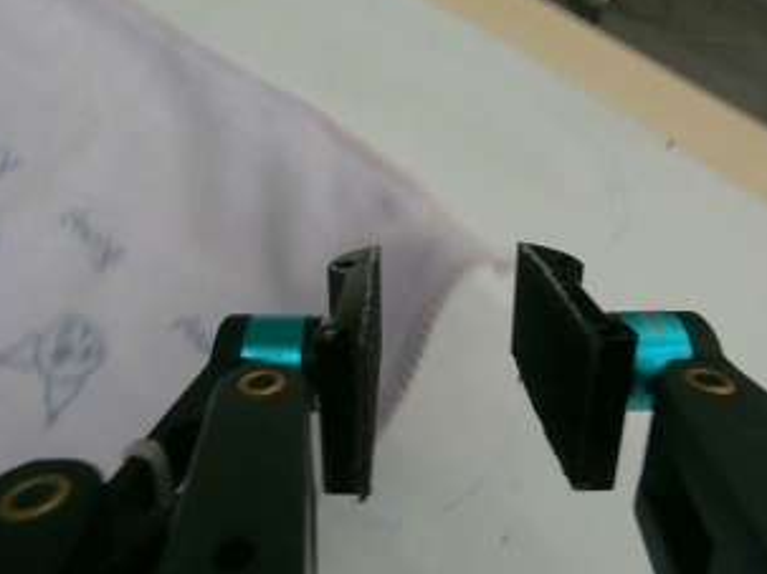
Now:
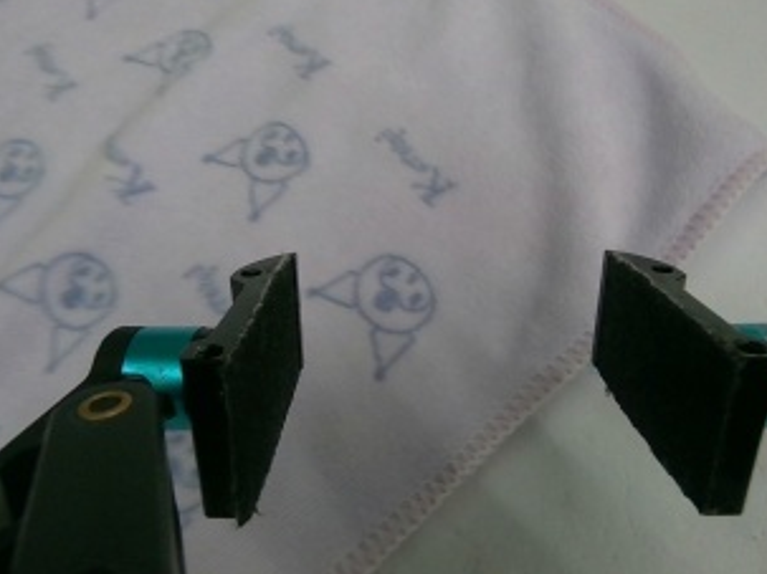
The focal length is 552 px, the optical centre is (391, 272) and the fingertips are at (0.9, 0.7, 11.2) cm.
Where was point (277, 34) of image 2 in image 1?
[68, 224]
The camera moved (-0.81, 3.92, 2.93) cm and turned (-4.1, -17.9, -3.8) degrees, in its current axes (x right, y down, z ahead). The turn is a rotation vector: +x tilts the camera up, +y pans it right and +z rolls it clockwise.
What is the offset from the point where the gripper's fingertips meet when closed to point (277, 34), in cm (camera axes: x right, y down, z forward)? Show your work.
Same point in image 1: (68, 224)
Lens distortion: small
With the camera's turn undone = (68, 224) rotated by (4.1, 17.9, 3.8) degrees = (272, 178)
Shift in y = 178 - 34 = 144 px
Pixels from centre = 178 - 272 = -94 px
Depth = (focal length * move down - pixels from centre * move ahead) / shift = (552 * 3.92 - (-94) * 2.93) / 144 = (2163.84 - (-275.42)) / 144 = 2439.26 / 144 = 16.9 cm
Right of the camera = (x - centre x) * depth / focal length = (277 - 391) * 16.9 / 552 = -3.5 cm
Down from the camera = (y - centre y) * depth / focal length = (34 - 272) * 16.9 / 552 = -7.3 cm
From the fingertips = (right, down, depth) - fingertips = (-3.5, -7.3, 16.9) - (0.9, 0.7, 11.2) = (-4.4, -8.0, 5.7) cm
Between the fingers? no
